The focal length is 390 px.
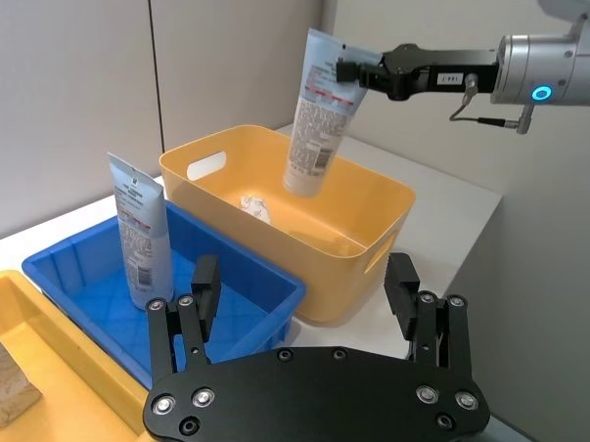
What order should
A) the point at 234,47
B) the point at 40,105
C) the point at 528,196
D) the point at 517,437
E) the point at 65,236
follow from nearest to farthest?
the point at 40,105 → the point at 65,236 → the point at 234,47 → the point at 528,196 → the point at 517,437

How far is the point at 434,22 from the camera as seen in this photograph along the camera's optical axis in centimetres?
75.1

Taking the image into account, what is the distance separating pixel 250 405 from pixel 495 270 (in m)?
0.93

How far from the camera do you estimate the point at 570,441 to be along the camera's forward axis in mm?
988

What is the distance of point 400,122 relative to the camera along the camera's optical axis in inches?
34.81

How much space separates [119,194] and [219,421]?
0.29 metres

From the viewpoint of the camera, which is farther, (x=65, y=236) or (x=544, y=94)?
(x=65, y=236)

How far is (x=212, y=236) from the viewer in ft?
1.46

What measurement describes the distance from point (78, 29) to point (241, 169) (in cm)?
28.4

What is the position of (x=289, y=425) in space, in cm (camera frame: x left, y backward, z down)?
(0.2, -10.2, 5.5)

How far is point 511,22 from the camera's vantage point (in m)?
0.68

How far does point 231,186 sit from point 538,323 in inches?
30.75

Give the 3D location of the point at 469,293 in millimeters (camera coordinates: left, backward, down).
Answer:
(-437, -967, 183)

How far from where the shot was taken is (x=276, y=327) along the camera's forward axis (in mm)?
367

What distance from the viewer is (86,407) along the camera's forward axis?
33.9 cm

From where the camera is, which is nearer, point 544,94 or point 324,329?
point 544,94

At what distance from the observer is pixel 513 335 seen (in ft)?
3.11

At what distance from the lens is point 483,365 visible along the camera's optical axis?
1.04 m

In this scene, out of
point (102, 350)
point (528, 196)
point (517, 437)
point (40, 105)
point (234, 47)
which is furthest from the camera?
point (517, 437)

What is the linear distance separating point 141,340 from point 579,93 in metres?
0.47

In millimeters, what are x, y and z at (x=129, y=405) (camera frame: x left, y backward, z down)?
(133, -303, 148)

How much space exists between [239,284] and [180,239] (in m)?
0.10

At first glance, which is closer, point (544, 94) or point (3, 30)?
point (544, 94)
